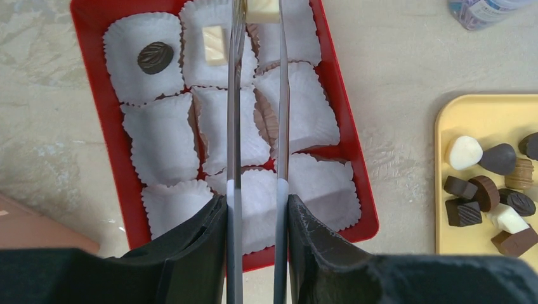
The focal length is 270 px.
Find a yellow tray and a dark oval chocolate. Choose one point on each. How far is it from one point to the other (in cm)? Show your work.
Yellow tray: pixel (495, 118), depth ≈ 28.2 cm
Dark oval chocolate: pixel (497, 161), depth ≈ 26.4 cm
Gap across the image ≈ 4.7 cm
Depth gap = 28.2 - 26.4 = 1.8 cm
Straight-line distance = √(gap across the image² + depth gap²) = √(4.7² + 1.8²) = 5.0 cm
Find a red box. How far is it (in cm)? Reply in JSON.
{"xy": [96, 12], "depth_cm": 22.9}
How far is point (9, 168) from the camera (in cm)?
27.0
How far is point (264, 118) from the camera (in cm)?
26.4
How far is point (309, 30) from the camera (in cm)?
26.3
